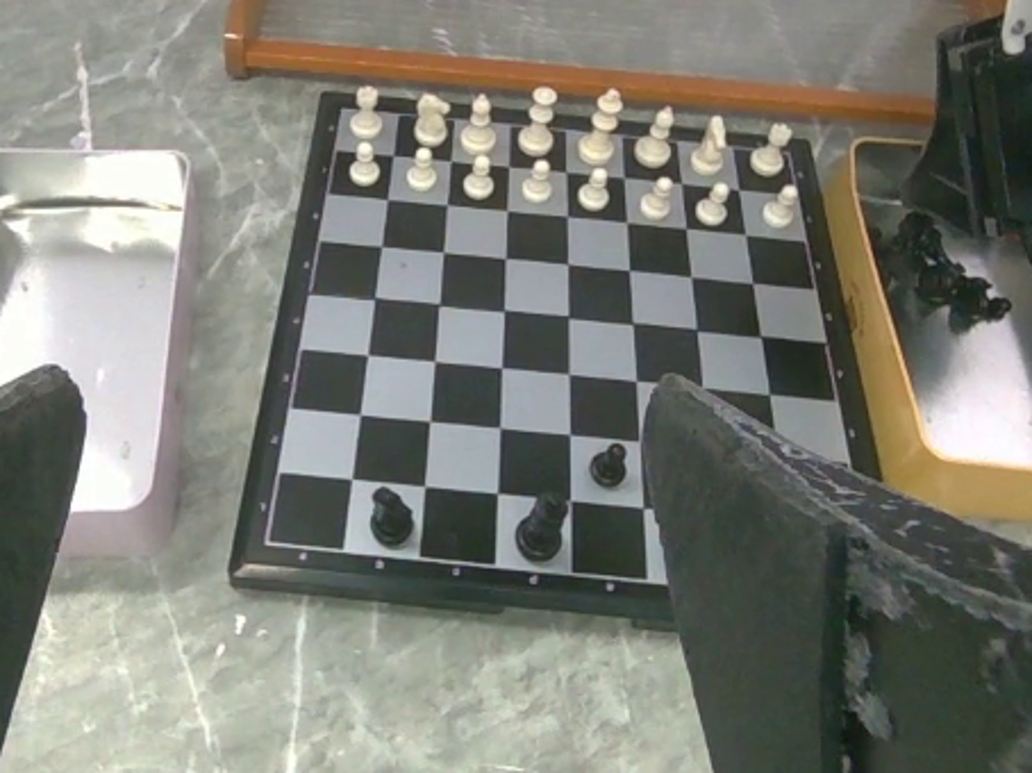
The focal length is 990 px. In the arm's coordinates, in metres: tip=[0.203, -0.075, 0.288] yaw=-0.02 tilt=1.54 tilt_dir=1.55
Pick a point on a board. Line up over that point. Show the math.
Board: at (553, 337)
Where the gripper would land: (338, 765)
Offset right in the picture ≈ 0.093 m
Offset up in the picture ≈ 0.187 m
Picture right, in the arm's axes = (cos(yaw), sin(yaw)) = (cos(-0.02), sin(-0.02)) = (1.000, -0.020)
Picture up, in the arm's axes = (-sin(yaw), cos(yaw)) = (0.020, 1.000)
Move = offset right × picture right + offset up × picture up = 0.093 × (1.000, -0.020) + 0.187 × (0.020, 1.000) = (0.097, 0.185) m
Target = tip + move = (0.203, -0.075) + (0.097, 0.185) = (0.300, 0.110) m
Distance to move = √(0.097² + 0.185²) = 0.209 m
Already lined up (within 0.02 m)? 0.209 ≥ 0.02, so no
